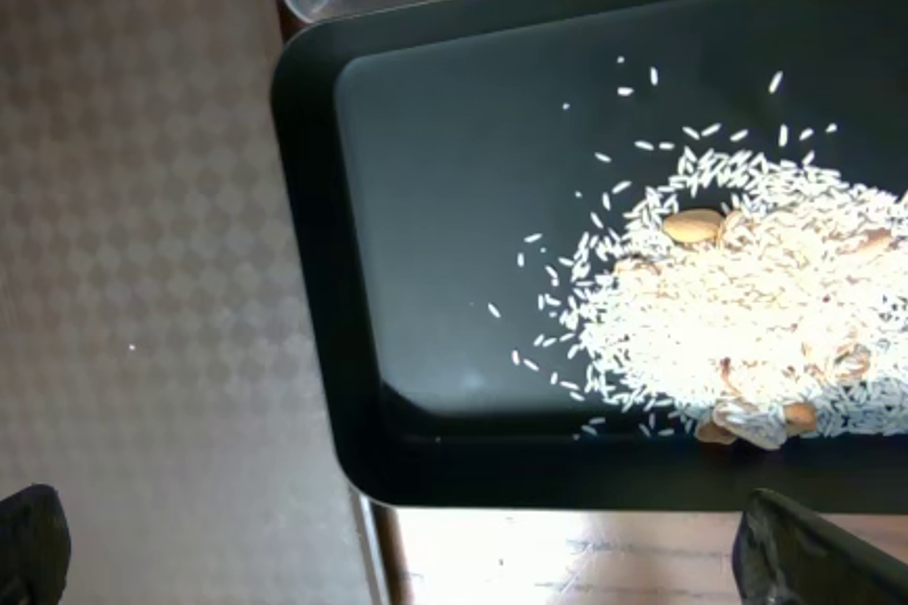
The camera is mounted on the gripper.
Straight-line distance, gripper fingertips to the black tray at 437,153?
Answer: roughly 19.8 cm
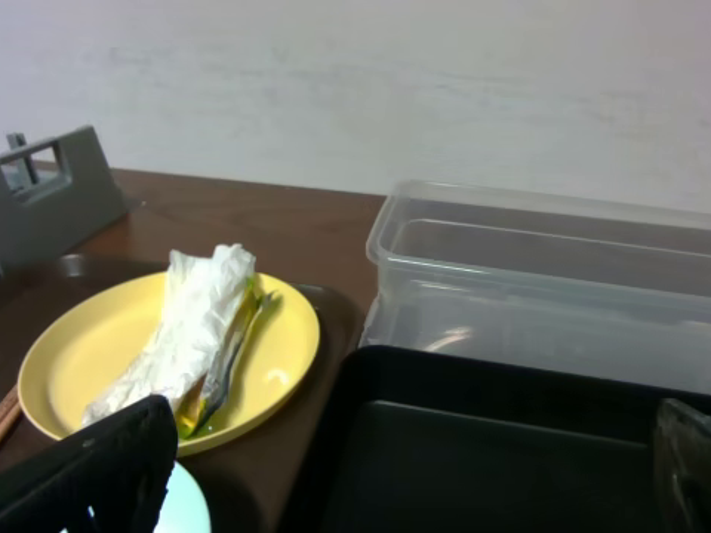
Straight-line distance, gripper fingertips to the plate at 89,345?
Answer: roughly 33.2 cm
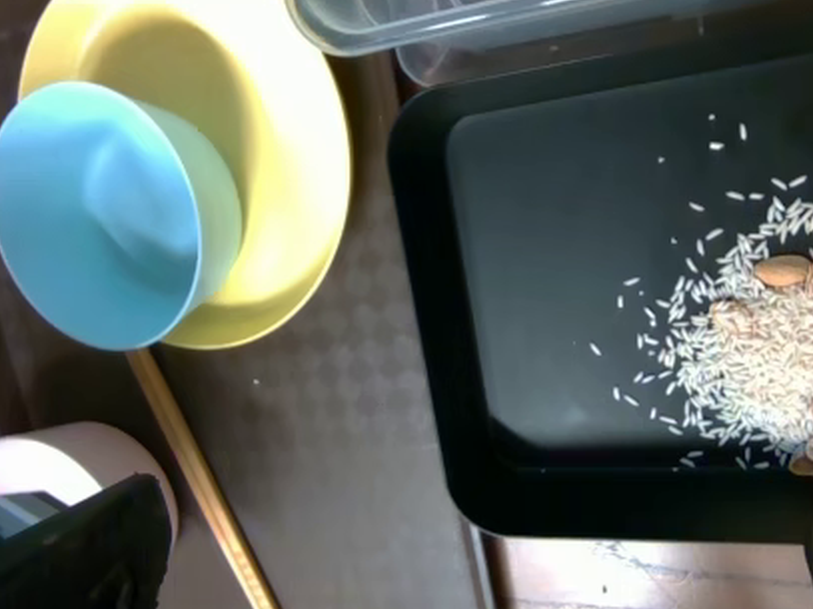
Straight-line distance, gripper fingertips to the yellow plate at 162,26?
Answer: roughly 30.4 cm
